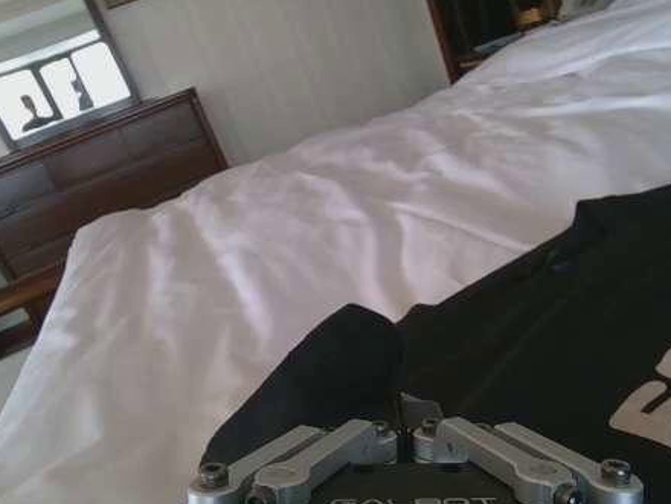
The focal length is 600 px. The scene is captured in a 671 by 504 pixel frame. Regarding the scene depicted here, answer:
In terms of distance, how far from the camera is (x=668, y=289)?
347mm

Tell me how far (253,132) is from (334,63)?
2.060ft

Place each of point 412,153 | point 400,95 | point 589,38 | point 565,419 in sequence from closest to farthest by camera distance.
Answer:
point 565,419
point 412,153
point 589,38
point 400,95

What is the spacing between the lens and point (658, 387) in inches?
11.18

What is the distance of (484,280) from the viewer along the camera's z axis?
456 mm

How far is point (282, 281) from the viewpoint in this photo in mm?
643

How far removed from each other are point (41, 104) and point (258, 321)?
118.84 inches

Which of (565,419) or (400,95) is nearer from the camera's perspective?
(565,419)

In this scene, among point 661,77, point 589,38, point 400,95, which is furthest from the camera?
point 400,95

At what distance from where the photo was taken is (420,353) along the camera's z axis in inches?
15.95

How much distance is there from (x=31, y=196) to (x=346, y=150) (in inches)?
81.08

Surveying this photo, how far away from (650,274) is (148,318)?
1.666 feet

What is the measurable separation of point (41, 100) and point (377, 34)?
1.877m

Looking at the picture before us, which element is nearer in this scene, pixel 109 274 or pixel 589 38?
pixel 109 274

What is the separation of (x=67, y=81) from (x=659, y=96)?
9.974 feet

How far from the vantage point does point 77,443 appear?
16.95 inches

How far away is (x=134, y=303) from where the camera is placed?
2.430 ft

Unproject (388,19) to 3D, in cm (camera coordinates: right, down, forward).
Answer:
(31.6, -138.3, 362.0)

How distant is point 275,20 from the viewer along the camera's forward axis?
344.0cm

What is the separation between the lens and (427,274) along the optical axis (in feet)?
1.757

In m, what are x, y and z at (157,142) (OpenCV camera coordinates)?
(-0.837, -0.514, 2.906)

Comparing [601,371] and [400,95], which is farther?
[400,95]

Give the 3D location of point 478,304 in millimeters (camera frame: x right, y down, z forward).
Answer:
(103, 38, 429)
